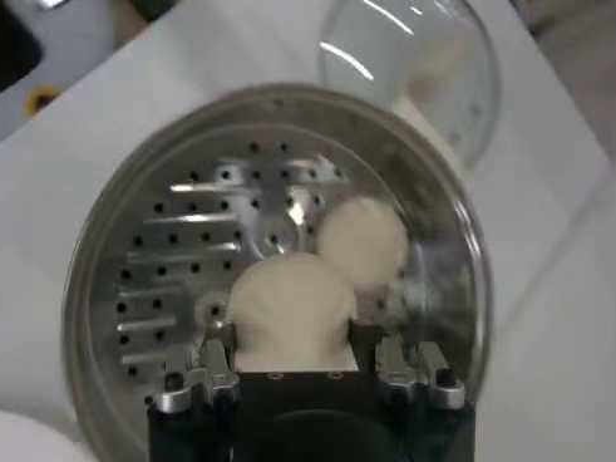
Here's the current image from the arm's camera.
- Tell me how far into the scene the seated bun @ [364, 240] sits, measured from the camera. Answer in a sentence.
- The camera is 12.6 inches from the seated bun @ [364, 240].
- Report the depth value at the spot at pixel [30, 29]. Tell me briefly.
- Close to 32.9 inches.
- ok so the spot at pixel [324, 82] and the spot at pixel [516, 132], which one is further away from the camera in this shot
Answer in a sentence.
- I think the spot at pixel [516, 132].
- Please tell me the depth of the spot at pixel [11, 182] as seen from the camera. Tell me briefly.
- Approximately 15.0 inches.
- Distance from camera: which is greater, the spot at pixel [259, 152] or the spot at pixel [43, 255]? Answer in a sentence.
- I'd go with the spot at pixel [43, 255].
